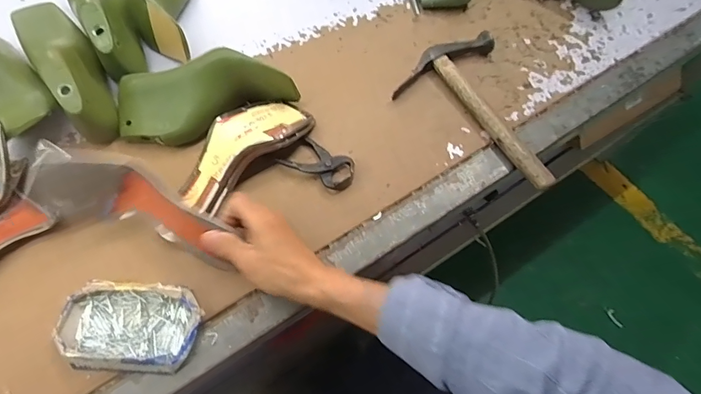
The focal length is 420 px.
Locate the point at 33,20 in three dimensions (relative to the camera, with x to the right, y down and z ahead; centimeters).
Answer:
(-42.0, -23.4, 52.0)

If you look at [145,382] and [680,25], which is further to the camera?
[680,25]

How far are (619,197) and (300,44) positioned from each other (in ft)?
3.914

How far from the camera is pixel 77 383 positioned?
0.392m

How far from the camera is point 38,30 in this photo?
20.61 inches

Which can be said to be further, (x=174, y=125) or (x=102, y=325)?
(x=174, y=125)

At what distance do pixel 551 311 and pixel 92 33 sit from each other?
1.271 metres

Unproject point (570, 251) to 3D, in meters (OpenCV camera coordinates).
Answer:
(0.601, 0.147, 1.226)

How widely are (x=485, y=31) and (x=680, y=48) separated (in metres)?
0.279

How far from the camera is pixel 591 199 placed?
4.184 feet

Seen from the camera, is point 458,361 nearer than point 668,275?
Yes

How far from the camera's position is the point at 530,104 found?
0.554 meters

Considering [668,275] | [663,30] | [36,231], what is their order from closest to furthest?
[36,231]
[663,30]
[668,275]

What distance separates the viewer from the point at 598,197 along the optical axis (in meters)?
1.297

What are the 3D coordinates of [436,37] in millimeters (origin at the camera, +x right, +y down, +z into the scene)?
(118, -225, 598)

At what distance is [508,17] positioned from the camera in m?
0.613

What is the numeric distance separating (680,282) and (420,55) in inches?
42.73

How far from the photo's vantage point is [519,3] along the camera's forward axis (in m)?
0.631

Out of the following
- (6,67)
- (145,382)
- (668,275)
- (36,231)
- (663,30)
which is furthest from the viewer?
(668,275)

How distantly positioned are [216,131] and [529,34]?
459 mm

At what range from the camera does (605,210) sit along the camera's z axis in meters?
1.270

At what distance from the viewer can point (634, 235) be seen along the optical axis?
125.0 cm

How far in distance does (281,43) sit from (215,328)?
0.387 metres
